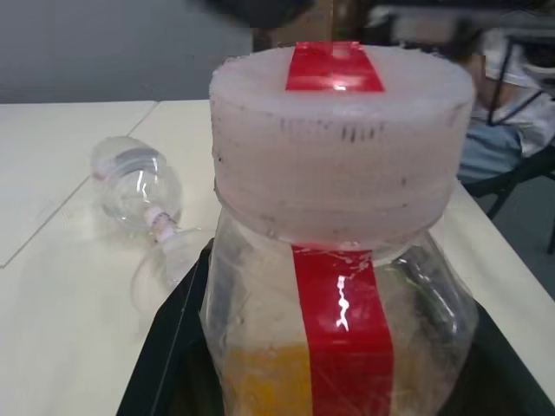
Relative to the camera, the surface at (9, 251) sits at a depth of 29 cm.
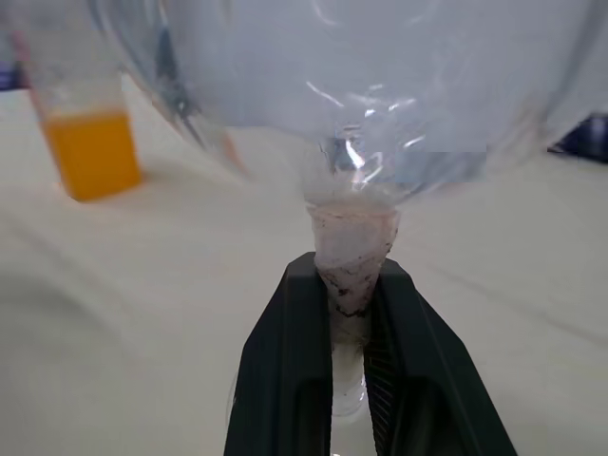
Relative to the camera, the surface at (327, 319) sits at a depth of 7 cm.
